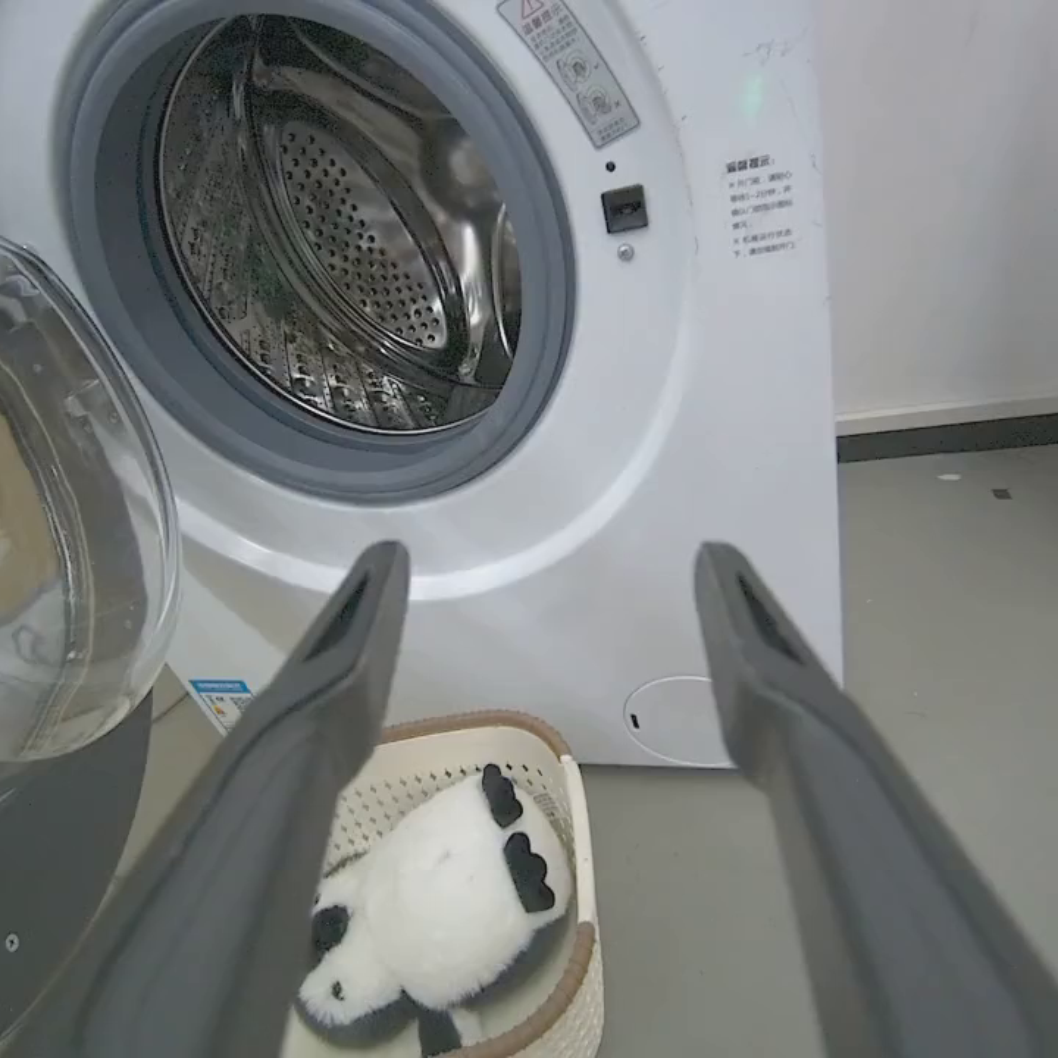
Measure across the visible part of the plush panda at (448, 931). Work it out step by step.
Real size ≈ 13.9 cm
Edge pixels: (359, 859), (514, 985)
Apparent size = √((514 − 359)² + (985 − 859)²) = 200 px
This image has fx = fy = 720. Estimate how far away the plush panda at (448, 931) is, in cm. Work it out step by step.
Distance from the camera = focal length × real size / apparent size = 720 × 13.9 / 200 = 50.0 cm
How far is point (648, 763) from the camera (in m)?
0.624
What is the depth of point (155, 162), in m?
0.493
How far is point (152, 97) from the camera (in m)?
0.441
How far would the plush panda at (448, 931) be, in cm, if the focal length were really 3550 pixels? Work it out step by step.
Distance from the camera = focal length × real size / apparent size = 3550 × 13.9 / 200 = 246.7 cm
